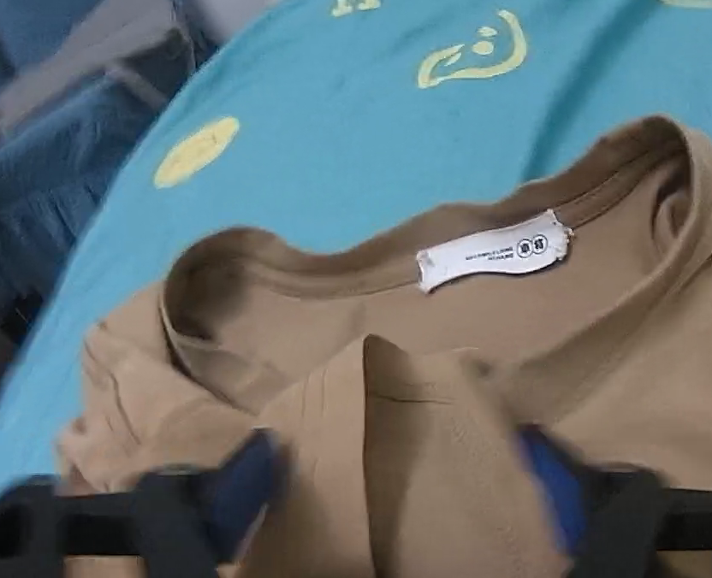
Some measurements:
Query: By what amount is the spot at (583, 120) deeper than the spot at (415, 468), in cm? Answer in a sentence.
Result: It's 14.7 cm deeper.
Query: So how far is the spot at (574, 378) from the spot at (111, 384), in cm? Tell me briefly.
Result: Around 12.7 cm, point to point.
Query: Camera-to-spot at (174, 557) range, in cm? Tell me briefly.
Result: Looks like 7.0 cm.
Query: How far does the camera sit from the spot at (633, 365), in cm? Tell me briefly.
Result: Close to 14.5 cm.
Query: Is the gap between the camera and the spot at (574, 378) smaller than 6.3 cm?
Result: No
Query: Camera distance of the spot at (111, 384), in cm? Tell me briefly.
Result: Somewhere near 17.4 cm.
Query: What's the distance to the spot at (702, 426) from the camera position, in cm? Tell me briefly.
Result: Somewhere near 11.7 cm.
